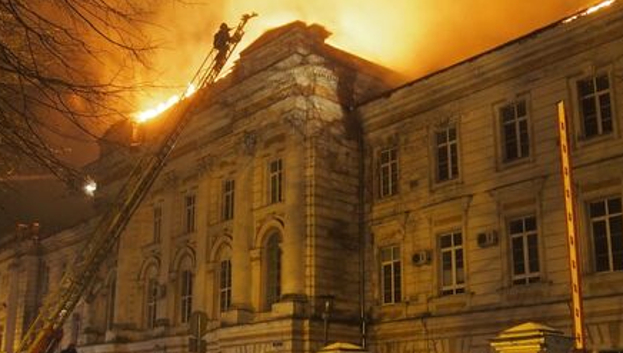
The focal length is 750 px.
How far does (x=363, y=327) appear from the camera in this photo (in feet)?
93.3

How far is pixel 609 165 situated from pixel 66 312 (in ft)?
55.1

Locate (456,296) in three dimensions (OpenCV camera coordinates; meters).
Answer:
(4.89, 4.06, 25.56)

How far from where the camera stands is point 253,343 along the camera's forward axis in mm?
29080

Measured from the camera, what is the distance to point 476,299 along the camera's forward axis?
24.9 metres

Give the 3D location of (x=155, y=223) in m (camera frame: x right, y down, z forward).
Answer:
(-8.51, 2.56, 40.40)

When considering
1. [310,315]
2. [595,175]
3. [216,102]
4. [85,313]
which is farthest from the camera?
[85,313]

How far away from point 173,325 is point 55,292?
1425 cm

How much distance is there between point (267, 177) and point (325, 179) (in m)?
3.29

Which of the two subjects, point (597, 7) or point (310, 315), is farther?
point (310, 315)

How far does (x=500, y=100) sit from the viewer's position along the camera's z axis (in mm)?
25686

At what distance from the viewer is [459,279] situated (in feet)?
85.1

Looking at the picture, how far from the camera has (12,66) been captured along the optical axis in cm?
743

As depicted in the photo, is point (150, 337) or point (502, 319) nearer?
point (502, 319)

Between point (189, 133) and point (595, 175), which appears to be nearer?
point (595, 175)

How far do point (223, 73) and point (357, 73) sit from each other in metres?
7.02

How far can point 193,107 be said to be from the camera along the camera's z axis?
28.3 metres

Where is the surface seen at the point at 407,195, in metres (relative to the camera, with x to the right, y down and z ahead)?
(3.58, 0.70, 28.16)

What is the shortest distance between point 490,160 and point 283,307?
9271 millimetres

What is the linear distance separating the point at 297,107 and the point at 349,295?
7.67 meters

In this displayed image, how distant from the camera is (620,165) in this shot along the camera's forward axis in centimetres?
2196

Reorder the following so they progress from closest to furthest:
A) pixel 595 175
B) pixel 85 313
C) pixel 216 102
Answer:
pixel 595 175 → pixel 216 102 → pixel 85 313

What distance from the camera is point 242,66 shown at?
33992 millimetres
